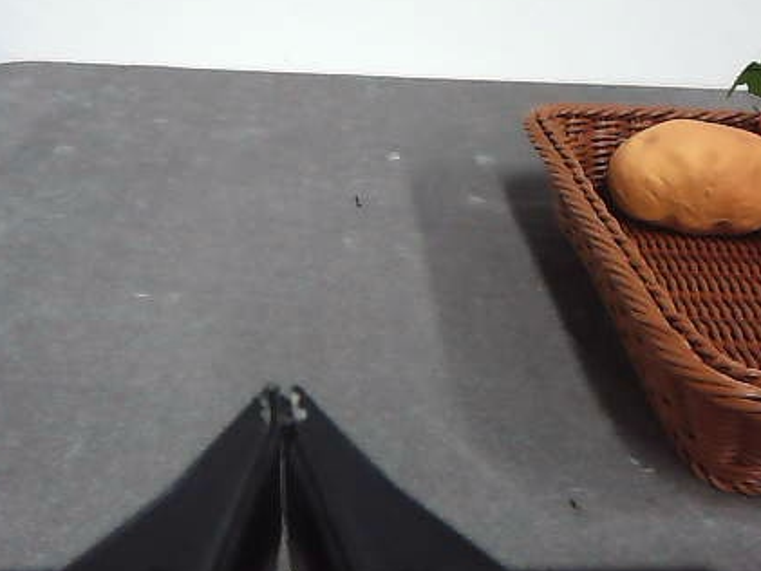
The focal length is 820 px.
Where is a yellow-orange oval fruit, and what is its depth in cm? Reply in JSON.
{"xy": [689, 176], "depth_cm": 43.2}
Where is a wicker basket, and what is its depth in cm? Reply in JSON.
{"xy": [732, 324], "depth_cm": 38.0}
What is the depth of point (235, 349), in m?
0.364
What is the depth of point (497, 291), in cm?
41.7
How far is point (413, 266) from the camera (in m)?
0.437
